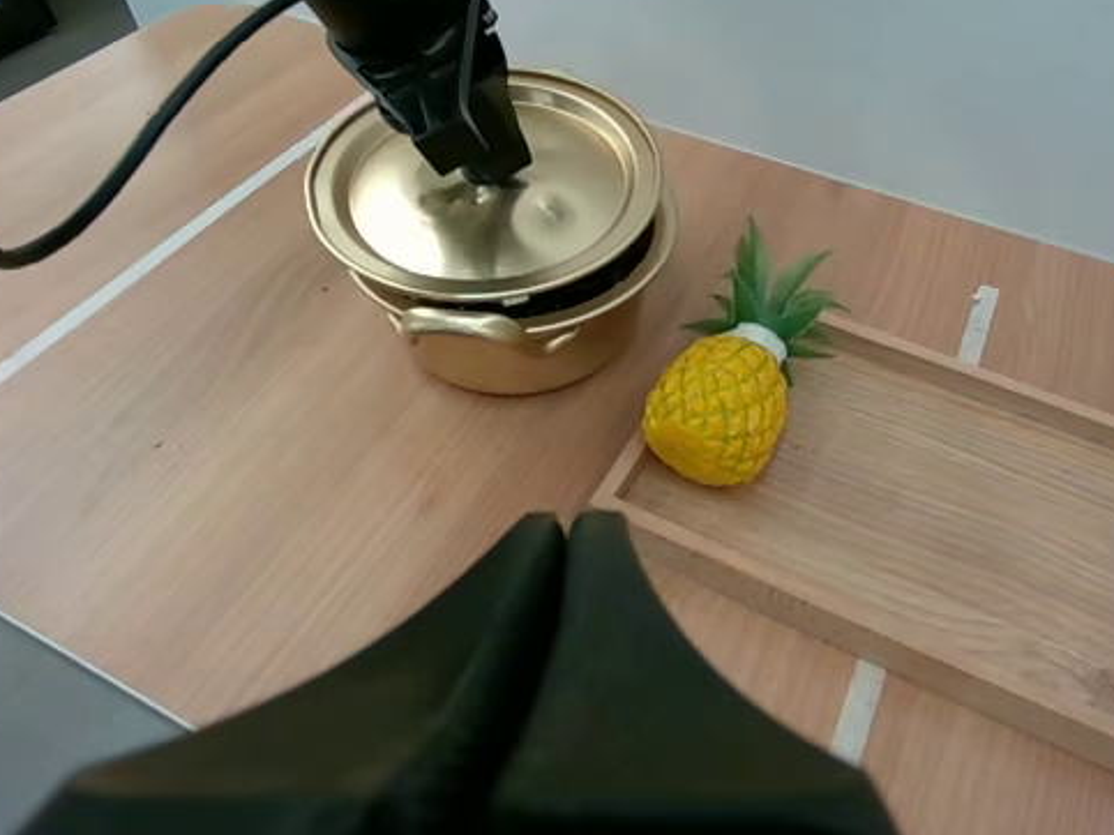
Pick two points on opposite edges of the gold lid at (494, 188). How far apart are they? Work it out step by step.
Real span ≈ 16.3 cm
Opposite edges: (313, 221), (658, 160)
Apparent span = √((658 - 313)² + (221 - 160)²) = 350 px
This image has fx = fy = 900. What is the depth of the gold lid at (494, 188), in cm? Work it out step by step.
Distance from the camera = focal length × real span / apparent span = 900 × 16.3 / 350 = 41.9 cm
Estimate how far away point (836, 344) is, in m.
0.474
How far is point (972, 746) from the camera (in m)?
0.342
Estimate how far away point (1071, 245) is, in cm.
55.5
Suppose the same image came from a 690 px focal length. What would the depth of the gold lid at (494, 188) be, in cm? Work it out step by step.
Distance from the camera = focal length × real span / apparent span = 690 × 16.3 / 350 = 32.1 cm
